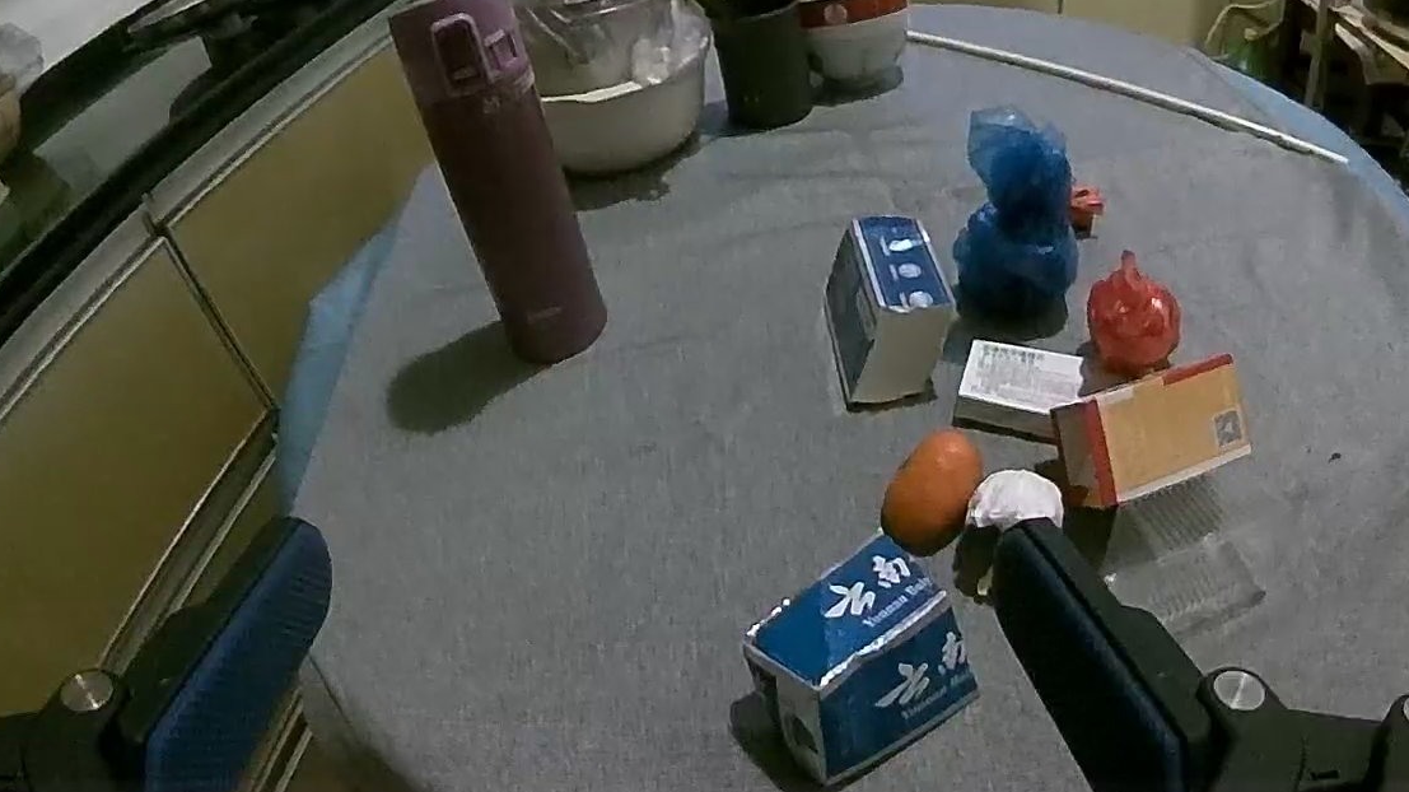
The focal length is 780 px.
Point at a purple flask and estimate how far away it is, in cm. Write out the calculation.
Position in the image: (499, 177)
Opposite edges: (447, 191), (559, 155)
Size in pixels = √((559 - 447)² + (191 - 155)²) = 118 px
Real size ≈ 6.4 cm
Distance from the camera = focal length · real size / size in pixels = 780 · 6.4 / 118 = 42.3 cm
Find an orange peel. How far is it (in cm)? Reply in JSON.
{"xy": [928, 490], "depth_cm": 32.1}
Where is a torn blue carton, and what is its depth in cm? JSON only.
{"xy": [869, 669], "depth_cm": 23.2}
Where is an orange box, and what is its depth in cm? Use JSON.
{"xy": [1156, 433], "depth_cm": 27.9}
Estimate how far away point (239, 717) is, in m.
0.08
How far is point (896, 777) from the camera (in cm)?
24.8
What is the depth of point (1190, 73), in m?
0.61
